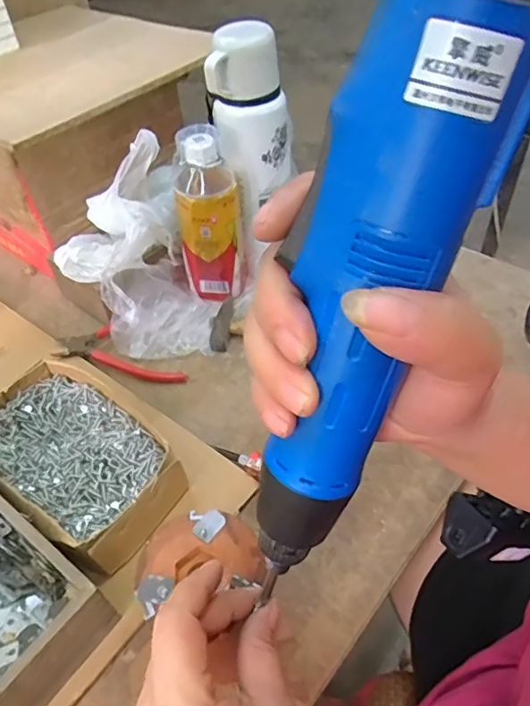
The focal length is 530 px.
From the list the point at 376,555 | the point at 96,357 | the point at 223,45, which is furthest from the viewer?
the point at 96,357

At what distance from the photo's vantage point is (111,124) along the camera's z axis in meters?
0.575

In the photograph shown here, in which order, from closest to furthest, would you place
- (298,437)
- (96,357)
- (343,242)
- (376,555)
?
(343,242) < (298,437) < (376,555) < (96,357)

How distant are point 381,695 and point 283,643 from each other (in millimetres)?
200

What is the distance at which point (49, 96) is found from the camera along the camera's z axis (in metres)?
0.531

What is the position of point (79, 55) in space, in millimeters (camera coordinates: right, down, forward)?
(-212, -338, 602)

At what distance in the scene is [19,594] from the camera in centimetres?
37.3

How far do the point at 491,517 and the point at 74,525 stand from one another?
287mm

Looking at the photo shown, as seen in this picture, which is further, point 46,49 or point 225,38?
point 46,49

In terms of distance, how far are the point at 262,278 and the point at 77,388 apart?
0.354 m

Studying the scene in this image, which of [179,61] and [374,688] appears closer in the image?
[374,688]

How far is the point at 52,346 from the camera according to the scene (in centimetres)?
56.2

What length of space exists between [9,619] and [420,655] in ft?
1.257

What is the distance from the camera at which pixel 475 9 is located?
115 millimetres

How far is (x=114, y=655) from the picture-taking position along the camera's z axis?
0.371m

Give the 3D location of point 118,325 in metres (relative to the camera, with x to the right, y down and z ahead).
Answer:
(-0.153, -0.028, 0.550)

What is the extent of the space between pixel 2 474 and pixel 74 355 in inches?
6.36

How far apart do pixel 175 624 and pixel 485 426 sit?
0.479ft

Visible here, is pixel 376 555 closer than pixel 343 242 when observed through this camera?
No

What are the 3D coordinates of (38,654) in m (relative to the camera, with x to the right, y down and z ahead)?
(-0.135, 0.180, 0.314)

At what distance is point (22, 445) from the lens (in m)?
0.454

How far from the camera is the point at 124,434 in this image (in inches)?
17.24

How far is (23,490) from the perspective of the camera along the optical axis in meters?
0.415
